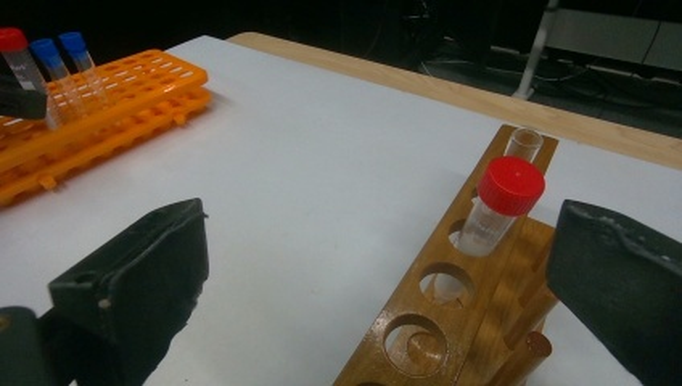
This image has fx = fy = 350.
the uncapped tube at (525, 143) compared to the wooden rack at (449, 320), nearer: wooden rack
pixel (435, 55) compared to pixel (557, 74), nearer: pixel (557, 74)
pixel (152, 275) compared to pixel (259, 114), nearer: pixel (152, 275)
